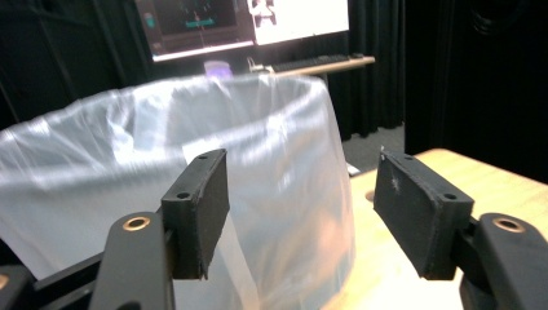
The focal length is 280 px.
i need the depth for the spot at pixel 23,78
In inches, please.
41.1 in
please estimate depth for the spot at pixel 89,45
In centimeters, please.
144.3 cm
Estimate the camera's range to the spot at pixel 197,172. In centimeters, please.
8.1 cm
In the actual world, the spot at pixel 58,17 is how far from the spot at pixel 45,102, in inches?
14.8 in
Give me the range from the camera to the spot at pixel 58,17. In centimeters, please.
116.4 cm
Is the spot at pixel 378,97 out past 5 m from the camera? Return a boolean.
false
